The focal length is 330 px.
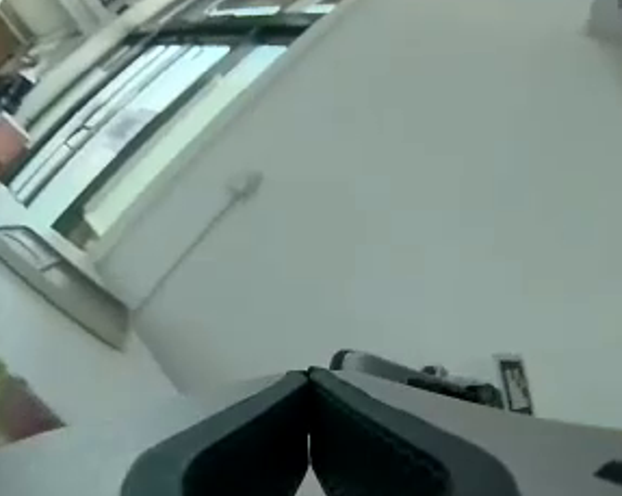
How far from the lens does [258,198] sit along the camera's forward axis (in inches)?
37.81

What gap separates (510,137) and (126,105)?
2585 mm

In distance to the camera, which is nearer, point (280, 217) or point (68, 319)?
point (68, 319)

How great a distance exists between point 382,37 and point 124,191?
5.059ft

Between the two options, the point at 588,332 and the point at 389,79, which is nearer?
the point at 588,332

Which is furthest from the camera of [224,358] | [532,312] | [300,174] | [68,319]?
[300,174]

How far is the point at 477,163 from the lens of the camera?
0.800 metres

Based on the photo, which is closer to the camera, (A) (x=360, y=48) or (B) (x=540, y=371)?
(B) (x=540, y=371)

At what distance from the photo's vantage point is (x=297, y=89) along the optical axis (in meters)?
1.136

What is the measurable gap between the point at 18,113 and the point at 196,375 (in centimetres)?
385.9

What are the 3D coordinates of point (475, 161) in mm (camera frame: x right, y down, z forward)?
(441, -223, 805)

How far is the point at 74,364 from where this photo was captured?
38.8cm

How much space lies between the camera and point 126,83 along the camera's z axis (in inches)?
95.06

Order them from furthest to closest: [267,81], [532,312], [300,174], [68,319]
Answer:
[267,81]
[300,174]
[532,312]
[68,319]

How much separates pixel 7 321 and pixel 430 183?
91.1cm

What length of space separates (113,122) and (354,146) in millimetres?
2118

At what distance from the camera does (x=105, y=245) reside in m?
0.999

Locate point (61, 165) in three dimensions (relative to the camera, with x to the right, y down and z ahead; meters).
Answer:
(-1.894, -0.589, 2.046)

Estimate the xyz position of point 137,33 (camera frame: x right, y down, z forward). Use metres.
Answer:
(-2.083, -2.553, 3.121)

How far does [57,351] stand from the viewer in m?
0.376

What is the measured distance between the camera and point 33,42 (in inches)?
141.13

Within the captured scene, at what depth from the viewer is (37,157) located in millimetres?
2224

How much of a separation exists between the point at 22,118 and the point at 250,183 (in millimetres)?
3618
